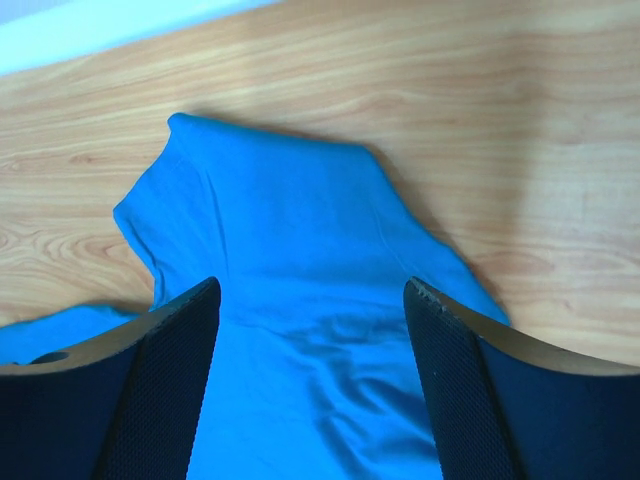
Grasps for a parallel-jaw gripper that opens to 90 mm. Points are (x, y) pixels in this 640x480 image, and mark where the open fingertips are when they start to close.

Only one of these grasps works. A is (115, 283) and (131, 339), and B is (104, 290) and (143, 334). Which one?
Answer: A

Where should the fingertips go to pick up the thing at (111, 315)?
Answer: [[96, 287], [119, 335]]

